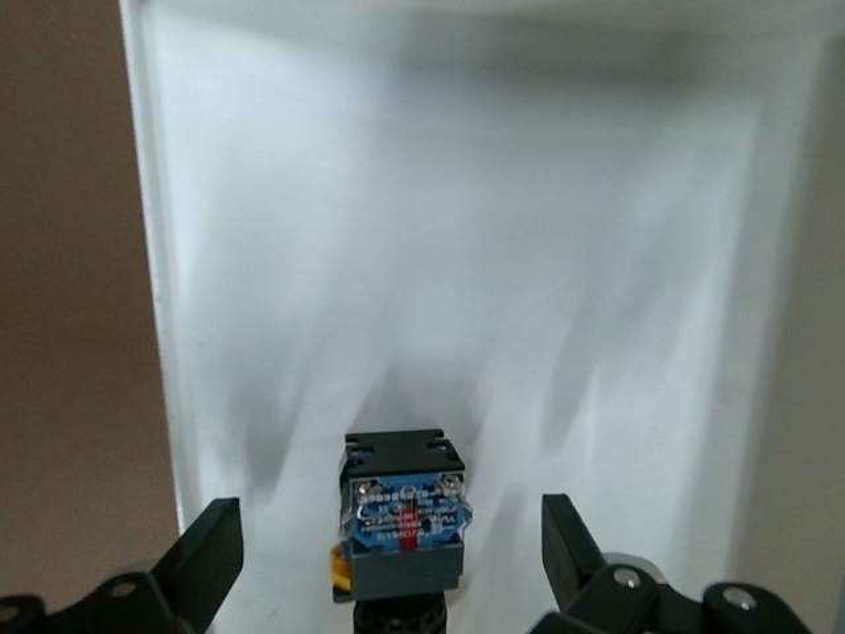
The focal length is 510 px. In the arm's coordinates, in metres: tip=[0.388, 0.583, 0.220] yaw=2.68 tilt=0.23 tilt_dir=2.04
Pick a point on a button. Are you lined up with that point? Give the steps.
Button: at (400, 518)
Where the gripper would land: (391, 505)
Offset right in the image ≈ 0.000 m
Offset up in the image ≈ 0.006 m (measured parallel to the ground, though from here the point appears below the landing spot)
Image right, in the arm's axes = (cos(yaw), sin(yaw)) = (cos(2.68), sin(2.68)) = (-0.895, 0.445)
Image up, in the arm's axes = (-sin(yaw), cos(yaw)) = (-0.445, -0.895)
Move = offset right · image right + offset up · image up = 0.000 · (-0.895, 0.445) + 0.006 · (-0.445, -0.895) = (-0.003, -0.005) m
New position = tip + move = (0.388, 0.583) + (-0.003, -0.005) = (0.385, 0.578) m
Distance to move = √((-0.003)² + (-0.005)²) = 0.006 m
Lined up (within 0.02 m)? 0.006 < 0.02, so yes
